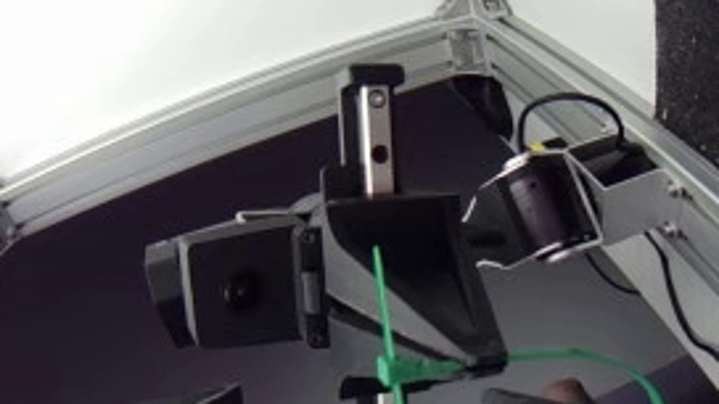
- does the spot at pixel (22, 122) exceed 60cm in distance from the camera
Answer yes or no.
= yes
- Determine whether the spot at pixel (175, 25) or the spot at pixel (387, 260) is closer to the camera.
= spot at pixel (387, 260)
- In terms of distance from the camera, does the spot at pixel (358, 17) exceed the spot at pixel (675, 299)? Answer yes or no.
= yes
- Let me know the depth of the spot at pixel (426, 11). Use centimeters.
= 76.9
- Compute the depth of the spot at pixel (387, 14) in camera coordinates. Use centimeters.
= 76.2
- What distance separates the spot at pixel (675, 299) from the spot at pixel (22, 122) (centimeters)?
= 81.1
